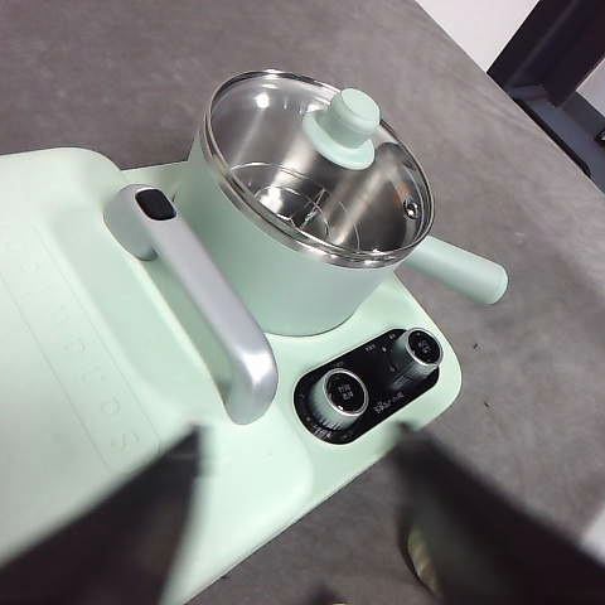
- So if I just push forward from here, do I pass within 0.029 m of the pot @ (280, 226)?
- Yes.
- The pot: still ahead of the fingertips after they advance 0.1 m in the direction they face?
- Yes.
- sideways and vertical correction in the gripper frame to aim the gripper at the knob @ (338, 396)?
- Right by 0.021 m, then down by 0.102 m.
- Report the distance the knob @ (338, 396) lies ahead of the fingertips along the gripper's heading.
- About 0.198 m.
